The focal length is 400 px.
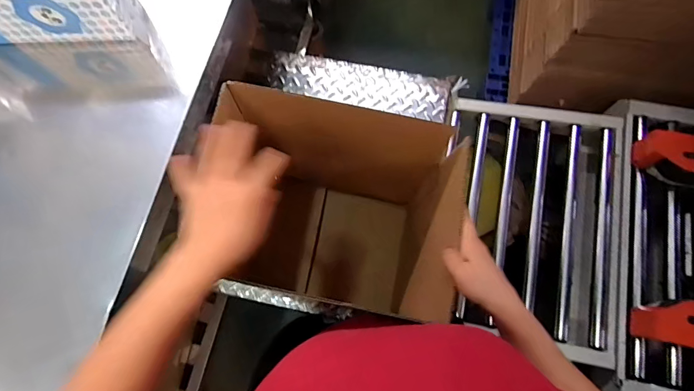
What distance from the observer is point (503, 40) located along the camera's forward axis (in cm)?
157.5

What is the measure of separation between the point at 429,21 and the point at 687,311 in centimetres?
137.4

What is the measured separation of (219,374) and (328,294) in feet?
2.330

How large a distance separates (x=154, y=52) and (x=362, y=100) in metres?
0.515

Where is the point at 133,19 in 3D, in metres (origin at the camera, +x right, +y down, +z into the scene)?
(-0.404, -0.334, 0.767)

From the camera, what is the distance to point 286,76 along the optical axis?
1.114 meters

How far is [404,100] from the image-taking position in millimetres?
1092

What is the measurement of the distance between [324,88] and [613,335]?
0.919 meters

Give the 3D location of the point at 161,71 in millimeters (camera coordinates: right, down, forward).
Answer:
(-403, -270, 882)

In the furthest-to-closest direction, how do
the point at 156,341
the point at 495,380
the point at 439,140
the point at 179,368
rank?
the point at 179,368 → the point at 439,140 → the point at 156,341 → the point at 495,380

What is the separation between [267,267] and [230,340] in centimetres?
59.0

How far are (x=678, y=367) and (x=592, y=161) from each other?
0.521 m

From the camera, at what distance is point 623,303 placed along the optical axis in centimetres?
92.6

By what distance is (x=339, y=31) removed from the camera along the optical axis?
6.052 feet

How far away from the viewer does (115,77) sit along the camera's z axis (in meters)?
0.904

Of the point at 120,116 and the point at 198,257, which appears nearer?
the point at 198,257

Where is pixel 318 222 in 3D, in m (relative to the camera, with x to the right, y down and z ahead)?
(-0.068, 0.064, 0.975)

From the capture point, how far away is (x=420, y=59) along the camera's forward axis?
1.749m

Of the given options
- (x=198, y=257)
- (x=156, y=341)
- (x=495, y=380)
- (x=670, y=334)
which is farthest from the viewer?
(x=670, y=334)

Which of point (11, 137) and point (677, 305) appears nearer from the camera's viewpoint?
point (677, 305)

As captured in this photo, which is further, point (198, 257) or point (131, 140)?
point (131, 140)

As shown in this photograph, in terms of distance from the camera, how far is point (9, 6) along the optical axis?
70.1 centimetres

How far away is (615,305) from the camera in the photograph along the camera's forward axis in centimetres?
92.7
